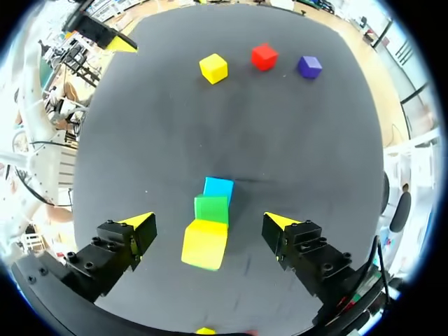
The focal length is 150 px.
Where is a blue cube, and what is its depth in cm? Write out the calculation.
Position in the image: (217, 187)
Opposite edges: (203, 188), (231, 193)
Apparent size = sqrt((231 - 203)**2 + (193 - 188)**2) = 28 px
True size ~ 3.0 cm
Distance = focal length * true size / apparent size = 150 * 3.0 / 28 = 16.1 cm
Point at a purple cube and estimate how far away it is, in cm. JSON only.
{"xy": [310, 68], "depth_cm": 16.4}
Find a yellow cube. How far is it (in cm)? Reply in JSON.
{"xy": [213, 66], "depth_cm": 17.6}
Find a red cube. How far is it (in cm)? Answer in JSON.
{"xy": [264, 56], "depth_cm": 17.1}
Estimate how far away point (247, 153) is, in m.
0.19
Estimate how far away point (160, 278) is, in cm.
17.8
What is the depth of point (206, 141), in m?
0.20
